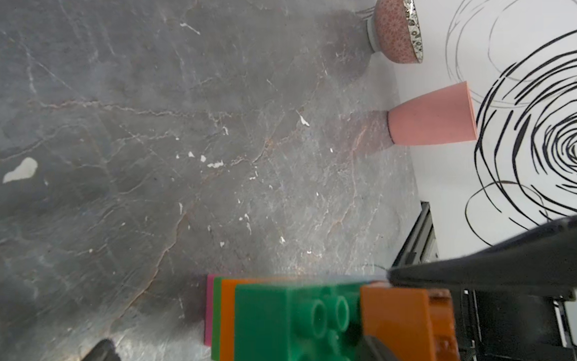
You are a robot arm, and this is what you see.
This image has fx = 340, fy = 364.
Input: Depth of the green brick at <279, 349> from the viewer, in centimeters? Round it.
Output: Approx. 9 centimeters.
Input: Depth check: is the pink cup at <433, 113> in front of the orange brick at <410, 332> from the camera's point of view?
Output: Nope.
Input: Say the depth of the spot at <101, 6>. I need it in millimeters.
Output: Approx. 131 millimeters.
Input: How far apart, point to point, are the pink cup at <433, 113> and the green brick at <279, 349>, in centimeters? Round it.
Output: Approx. 47 centimeters.
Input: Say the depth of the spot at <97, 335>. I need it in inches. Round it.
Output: Approx. 5 inches.
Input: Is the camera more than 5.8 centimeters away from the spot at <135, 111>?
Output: Yep.
